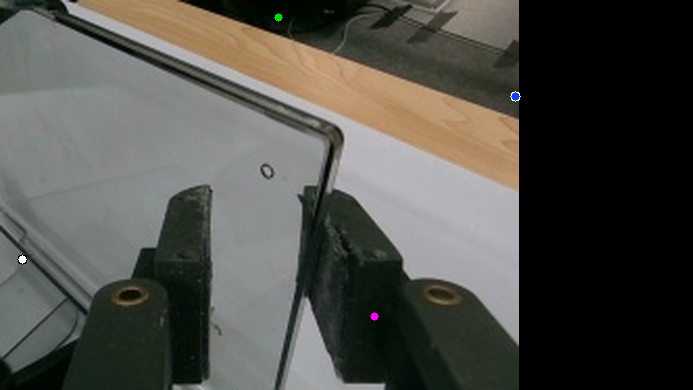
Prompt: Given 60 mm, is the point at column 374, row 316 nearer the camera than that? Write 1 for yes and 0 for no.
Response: 0

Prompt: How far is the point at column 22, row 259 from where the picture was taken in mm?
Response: 256

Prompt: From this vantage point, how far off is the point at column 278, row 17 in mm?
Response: 1474

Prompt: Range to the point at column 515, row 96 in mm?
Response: 1237

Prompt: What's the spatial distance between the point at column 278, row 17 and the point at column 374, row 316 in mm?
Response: 1516

